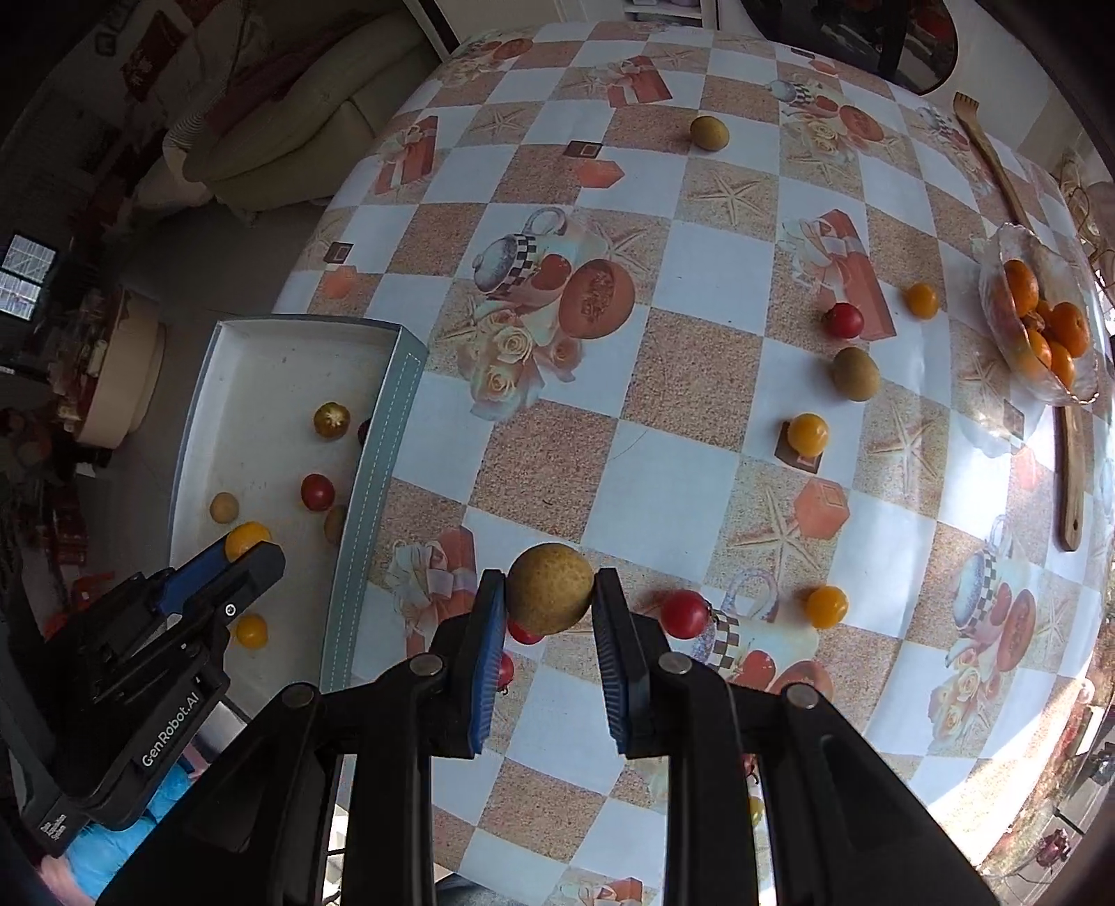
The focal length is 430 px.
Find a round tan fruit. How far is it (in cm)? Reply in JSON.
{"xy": [548, 577], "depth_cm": 10.8}
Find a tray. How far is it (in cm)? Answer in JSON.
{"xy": [249, 442], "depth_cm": 27.8}
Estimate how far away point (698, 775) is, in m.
0.046
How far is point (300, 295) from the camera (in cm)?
28.8
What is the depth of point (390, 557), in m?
0.241
